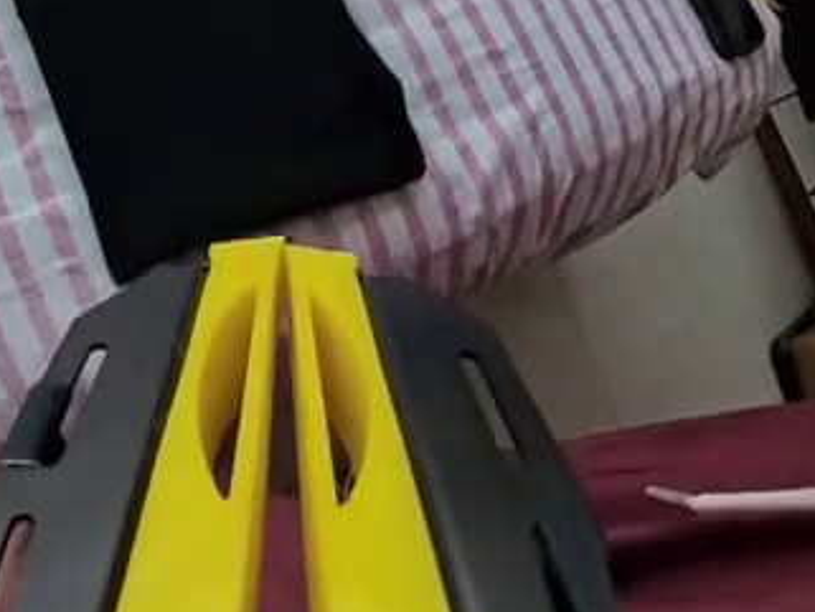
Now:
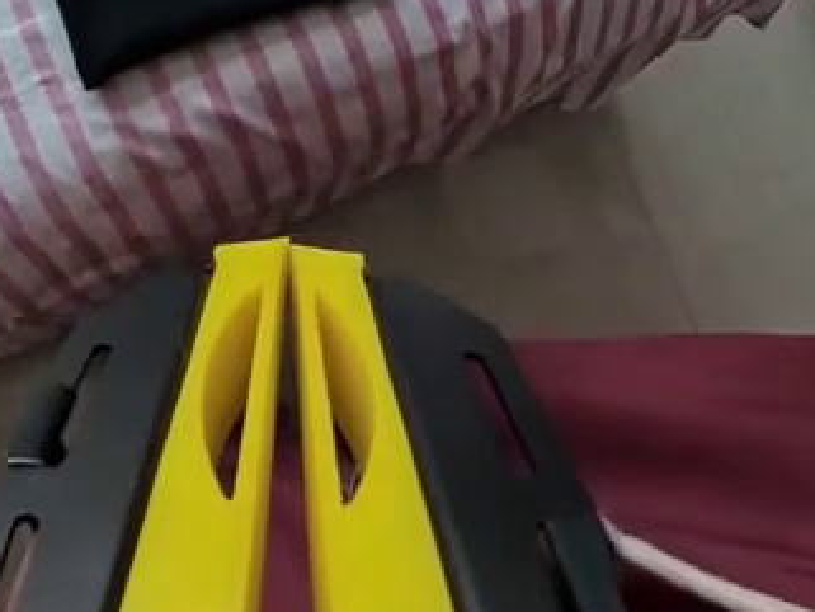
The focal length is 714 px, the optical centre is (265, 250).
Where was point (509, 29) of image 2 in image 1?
[513, 218]
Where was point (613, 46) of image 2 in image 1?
[594, 218]
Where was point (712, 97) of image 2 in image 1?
[645, 226]
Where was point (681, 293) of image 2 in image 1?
[616, 414]
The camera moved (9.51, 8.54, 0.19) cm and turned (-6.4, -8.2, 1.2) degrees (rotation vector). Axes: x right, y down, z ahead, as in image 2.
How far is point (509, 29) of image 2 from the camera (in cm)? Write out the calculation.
Same point in image 1: (513, 218)
Lens distortion: too large to triangulate
Estimated depth ≈ 55.3 cm
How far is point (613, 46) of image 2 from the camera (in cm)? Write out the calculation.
Same point in image 1: (594, 218)
Lens distortion: too large to triangulate
Estimated depth ≈ 62.8 cm
